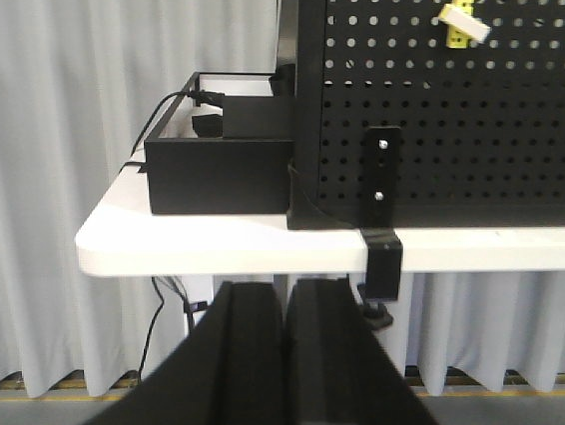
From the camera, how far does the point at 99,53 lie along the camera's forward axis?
3.540 ft

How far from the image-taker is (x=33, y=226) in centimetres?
122.6

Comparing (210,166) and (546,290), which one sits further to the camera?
(546,290)

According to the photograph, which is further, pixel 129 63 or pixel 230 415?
pixel 129 63

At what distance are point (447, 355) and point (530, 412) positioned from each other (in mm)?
273

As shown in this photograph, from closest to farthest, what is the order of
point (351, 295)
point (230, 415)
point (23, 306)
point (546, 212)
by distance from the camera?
point (230, 415) → point (351, 295) → point (546, 212) → point (23, 306)

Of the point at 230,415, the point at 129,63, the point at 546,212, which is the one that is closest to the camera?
the point at 230,415

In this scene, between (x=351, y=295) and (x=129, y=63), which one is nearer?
(x=351, y=295)

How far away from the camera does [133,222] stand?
0.452 meters

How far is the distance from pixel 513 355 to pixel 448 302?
1.068 feet

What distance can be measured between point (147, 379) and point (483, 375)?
1.540m

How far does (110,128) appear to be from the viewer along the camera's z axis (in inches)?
45.18

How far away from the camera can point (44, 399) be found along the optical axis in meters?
1.378

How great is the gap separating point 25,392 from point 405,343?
1.042m

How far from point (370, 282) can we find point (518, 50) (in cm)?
22.0

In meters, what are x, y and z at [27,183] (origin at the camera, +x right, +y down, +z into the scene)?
(-0.609, -0.070, 1.183)

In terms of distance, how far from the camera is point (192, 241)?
42.5 centimetres

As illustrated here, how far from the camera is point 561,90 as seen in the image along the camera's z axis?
1.301 feet

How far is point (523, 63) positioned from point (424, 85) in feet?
0.255

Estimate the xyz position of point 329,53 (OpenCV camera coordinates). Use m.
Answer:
(0.037, -0.123, 0.376)

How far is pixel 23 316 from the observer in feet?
4.177

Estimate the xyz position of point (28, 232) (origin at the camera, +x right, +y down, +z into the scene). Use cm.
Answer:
(-62.6, 4.8, 122.7)

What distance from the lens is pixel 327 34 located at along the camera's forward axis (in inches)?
14.59
